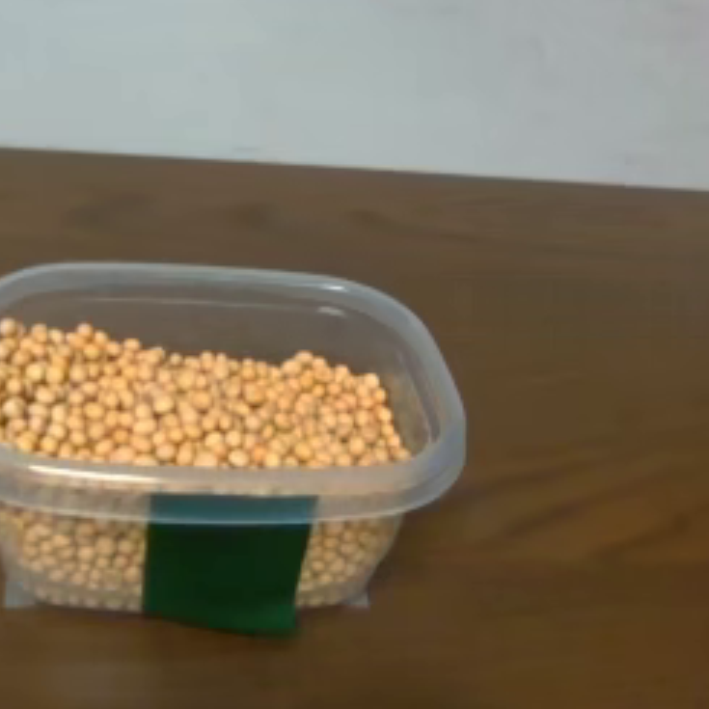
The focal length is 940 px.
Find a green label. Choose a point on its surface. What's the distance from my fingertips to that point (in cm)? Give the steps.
Where the fingertips would meet: at (244, 656), depth ≈ 9.5 cm
Green label: at (218, 565), depth ≈ 27.6 cm
Ahead = object depth − fingertip depth = 27.6 − 9.5 = 18.1 cm
Right of the fingertips ≈ -0.8 cm
Down from the fingertips ≈ 4.0 cm
Total distance = √(ahead² + right² + down²) = √(18.1² + (-0.8)² + 4.0²) = 18.6 cm
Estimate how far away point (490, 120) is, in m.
0.631
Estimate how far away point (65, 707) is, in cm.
27.0
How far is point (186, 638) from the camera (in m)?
0.296
